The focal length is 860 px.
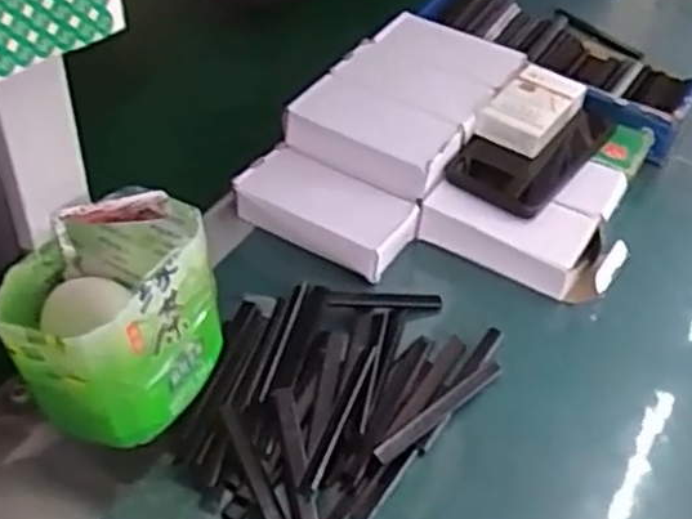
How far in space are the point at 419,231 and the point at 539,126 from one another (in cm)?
13.0

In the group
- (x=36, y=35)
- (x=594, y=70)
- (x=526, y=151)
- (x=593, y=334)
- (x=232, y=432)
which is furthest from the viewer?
(x=594, y=70)

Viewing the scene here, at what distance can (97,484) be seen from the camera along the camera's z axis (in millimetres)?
537

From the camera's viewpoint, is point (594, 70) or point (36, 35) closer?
point (36, 35)

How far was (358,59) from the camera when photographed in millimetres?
726

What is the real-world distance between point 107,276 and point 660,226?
0.481 metres

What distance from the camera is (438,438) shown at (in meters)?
0.524

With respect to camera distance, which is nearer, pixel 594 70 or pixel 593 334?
pixel 593 334

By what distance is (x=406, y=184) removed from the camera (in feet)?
2.116

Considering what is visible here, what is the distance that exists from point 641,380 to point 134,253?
0.351m

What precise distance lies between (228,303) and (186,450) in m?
0.121

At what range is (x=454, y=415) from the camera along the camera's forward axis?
536mm

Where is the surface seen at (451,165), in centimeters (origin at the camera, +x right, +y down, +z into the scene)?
(8.3, -7.4, 66.8)

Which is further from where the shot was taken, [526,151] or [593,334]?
[526,151]

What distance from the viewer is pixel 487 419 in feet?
1.766

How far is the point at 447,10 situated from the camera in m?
0.868

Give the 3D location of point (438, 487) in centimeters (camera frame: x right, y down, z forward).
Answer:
(5.5, 13.4, 50.4)

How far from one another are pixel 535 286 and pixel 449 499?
0.630 ft

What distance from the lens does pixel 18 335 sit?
0.421 m

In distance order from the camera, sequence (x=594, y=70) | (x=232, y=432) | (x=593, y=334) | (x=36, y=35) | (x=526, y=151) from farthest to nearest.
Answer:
(x=594, y=70)
(x=526, y=151)
(x=593, y=334)
(x=232, y=432)
(x=36, y=35)

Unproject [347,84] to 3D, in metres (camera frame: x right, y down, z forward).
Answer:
(0.001, -0.144, 0.701)

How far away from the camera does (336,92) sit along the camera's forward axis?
0.695 metres

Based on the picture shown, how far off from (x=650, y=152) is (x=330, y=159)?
0.288 meters
